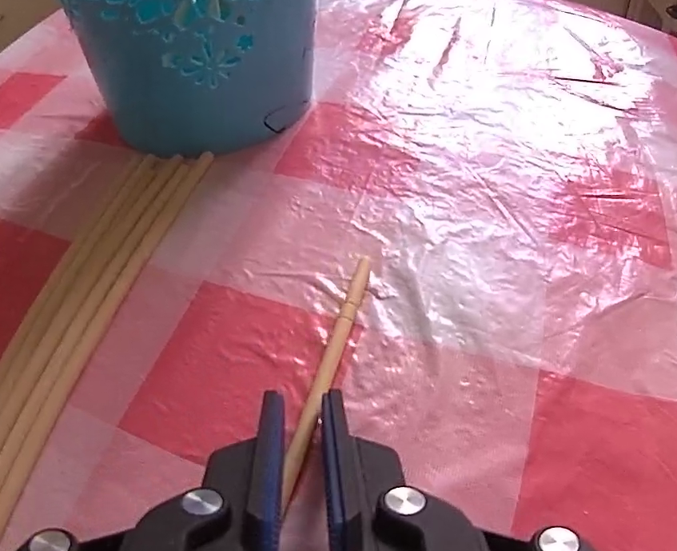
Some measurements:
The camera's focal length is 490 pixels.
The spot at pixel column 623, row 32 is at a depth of twenty-nine centimetres.
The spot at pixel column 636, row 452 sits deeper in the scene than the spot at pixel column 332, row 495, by four centimetres.
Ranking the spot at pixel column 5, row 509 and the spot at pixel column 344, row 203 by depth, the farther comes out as the spot at pixel column 344, row 203.
